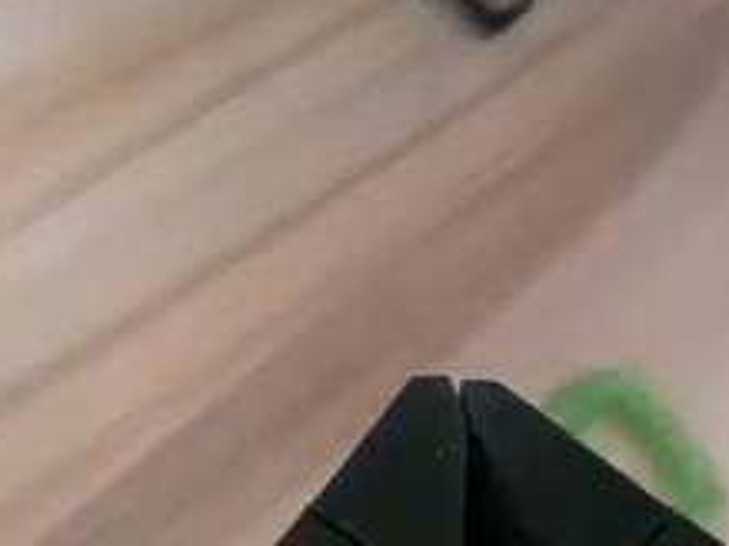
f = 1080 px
**Which has more distance from the camera: the surface at (490, 311) or the surface at (577, 111)?**
The surface at (577, 111)

**Okay, the surface at (517, 28) versus the surface at (91, 14): which one's closer to the camera?**
The surface at (91, 14)

**Give an estimate of the distance between the surface at (670, 148) and the surface at (490, 311).**
~103mm

**From the camera, how far is the surface at (121, 81)?**
~267mm

**Depth reading at the surface at (471, 208)?**
~291mm

**dist the surface at (121, 81) to the surface at (471, 208)?**
~97mm

**Where along the depth axis is the surface at (670, 148), counting from the camera?**
~339mm

